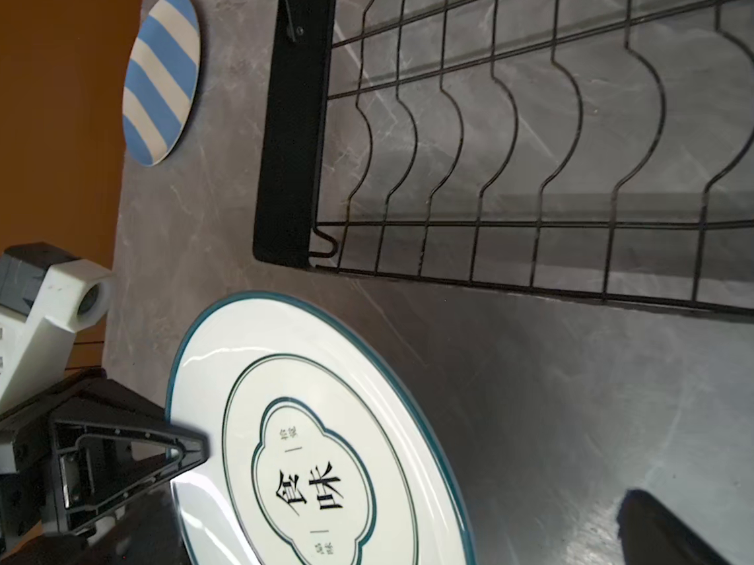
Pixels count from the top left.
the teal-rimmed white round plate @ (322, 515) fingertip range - 5.7 inches
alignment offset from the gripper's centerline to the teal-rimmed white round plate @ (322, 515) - 1.5 inches left, 4.4 inches down
